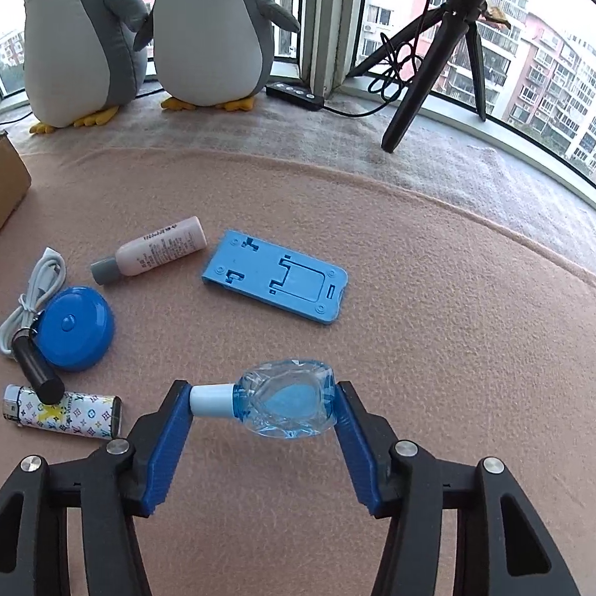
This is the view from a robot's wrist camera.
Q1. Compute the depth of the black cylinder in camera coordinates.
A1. Approximately 128 millimeters.

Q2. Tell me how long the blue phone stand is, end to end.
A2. I make the blue phone stand about 76 millimeters.

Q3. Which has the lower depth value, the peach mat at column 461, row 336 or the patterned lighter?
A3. The patterned lighter, it seems.

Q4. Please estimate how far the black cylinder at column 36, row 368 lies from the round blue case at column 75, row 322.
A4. Estimated: 35 millimeters.

